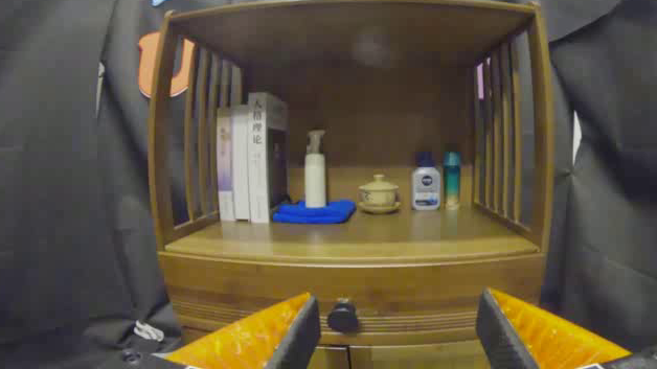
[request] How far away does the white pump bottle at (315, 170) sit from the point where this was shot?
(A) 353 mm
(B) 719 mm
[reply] B
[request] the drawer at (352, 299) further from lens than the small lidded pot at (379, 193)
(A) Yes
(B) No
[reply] B
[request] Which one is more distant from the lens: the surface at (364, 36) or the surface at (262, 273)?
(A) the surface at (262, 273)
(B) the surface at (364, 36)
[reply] B
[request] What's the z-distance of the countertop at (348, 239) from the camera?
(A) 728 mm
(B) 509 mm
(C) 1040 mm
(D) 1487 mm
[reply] B
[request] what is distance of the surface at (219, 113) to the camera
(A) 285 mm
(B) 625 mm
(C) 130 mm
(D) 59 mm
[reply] B
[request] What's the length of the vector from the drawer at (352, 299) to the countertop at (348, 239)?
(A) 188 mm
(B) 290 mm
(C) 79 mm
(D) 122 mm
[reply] D
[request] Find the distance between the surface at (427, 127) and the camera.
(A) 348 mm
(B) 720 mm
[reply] B
